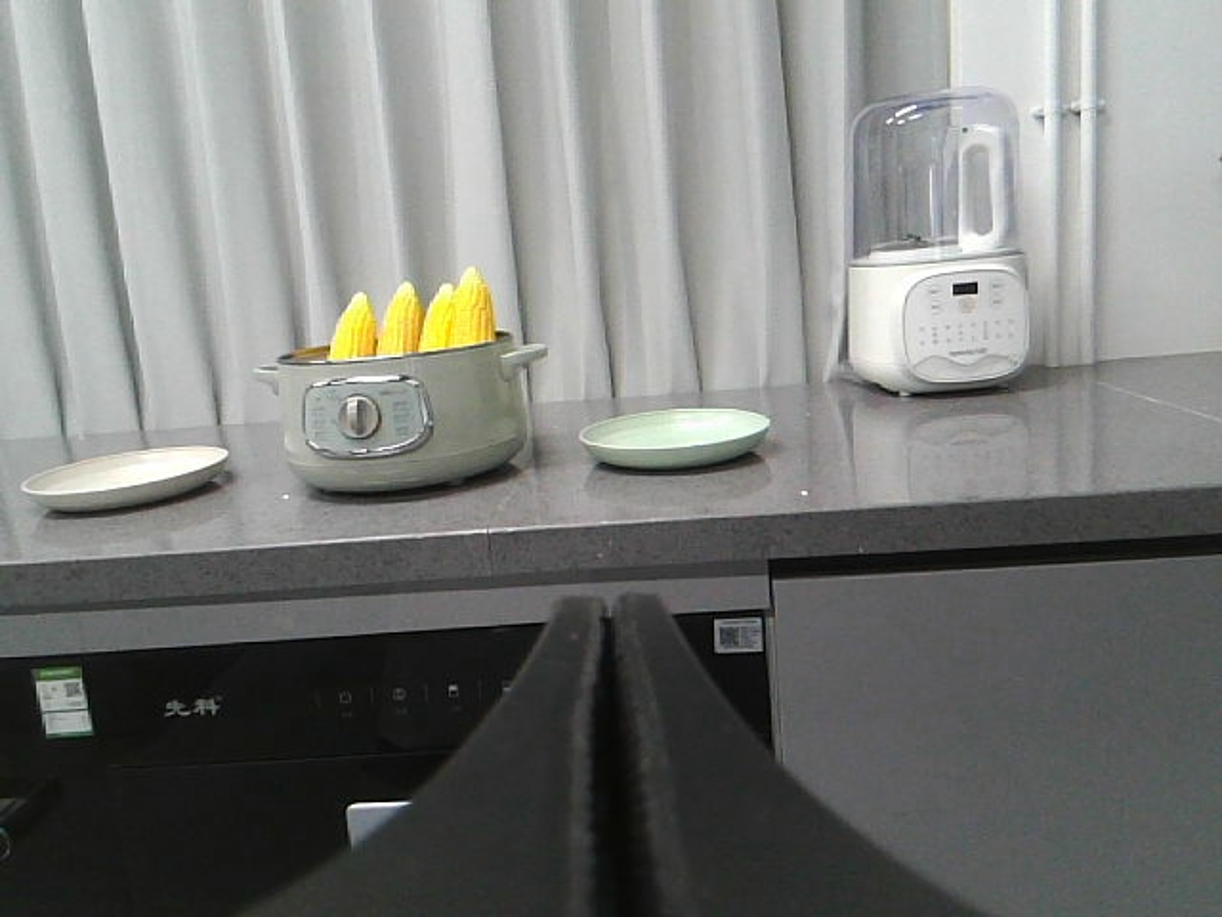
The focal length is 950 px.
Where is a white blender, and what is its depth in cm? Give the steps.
Pixel: (936, 251)
Opposite edges: (921, 96), (935, 391)
Apparent span = sqrt((935 - 921)^2 + (391 - 96)^2) = 295 px
Physical span: about 36.2 cm
Distance from the camera = focal length * physical span / apparent span = 950 * 36.2 / 295 = 116.6 cm
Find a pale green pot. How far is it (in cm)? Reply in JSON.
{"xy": [398, 419], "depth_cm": 86.6}
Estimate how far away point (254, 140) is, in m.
1.38
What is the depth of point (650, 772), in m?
0.08
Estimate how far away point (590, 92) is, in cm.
132.3
